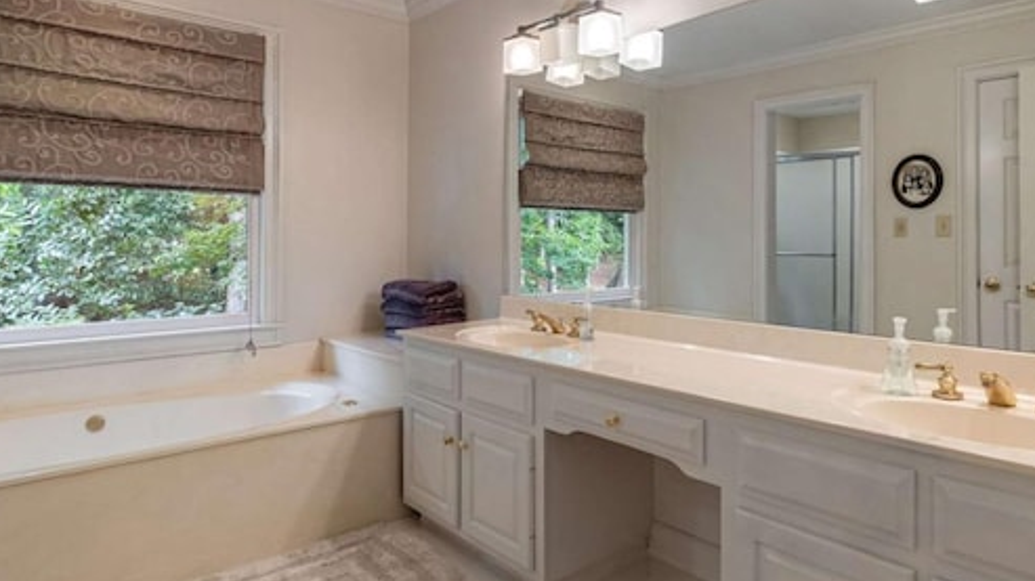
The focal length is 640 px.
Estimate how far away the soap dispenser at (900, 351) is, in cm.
156.7
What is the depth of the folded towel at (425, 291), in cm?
315.6
